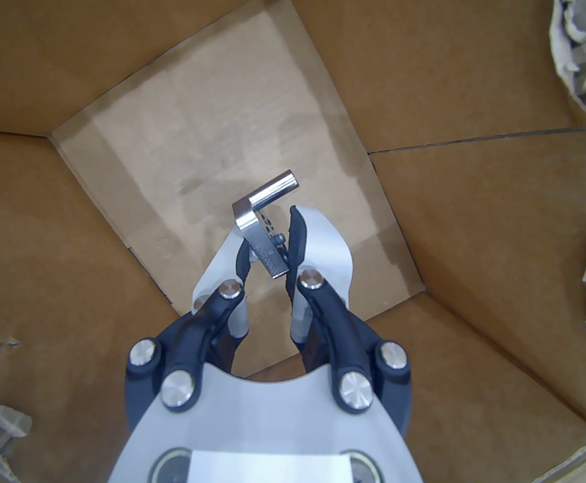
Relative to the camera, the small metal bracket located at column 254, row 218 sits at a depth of 0.106 metres.
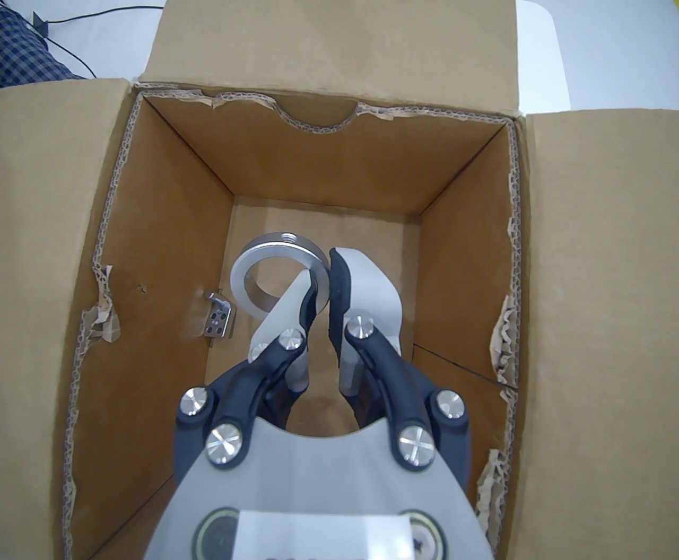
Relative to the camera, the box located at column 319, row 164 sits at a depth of 0.206 metres.
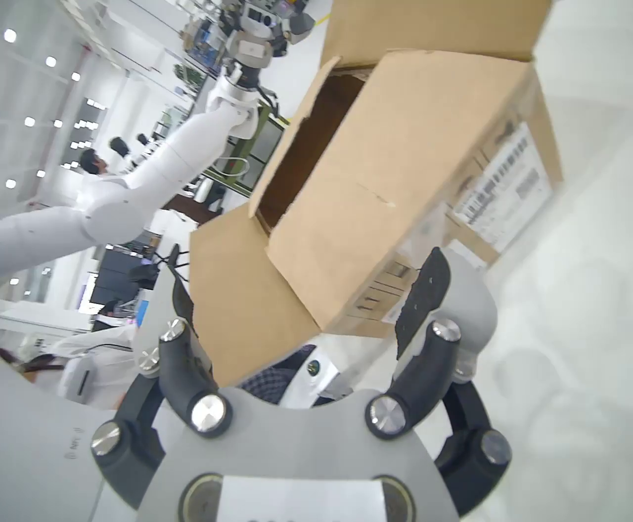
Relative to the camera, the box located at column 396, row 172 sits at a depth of 0.179 metres.
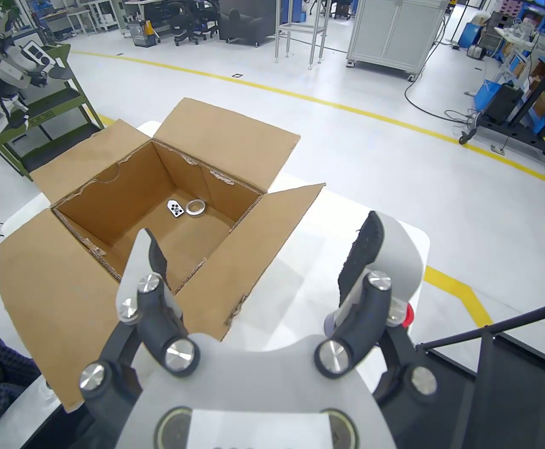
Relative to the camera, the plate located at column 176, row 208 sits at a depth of 0.511 metres.
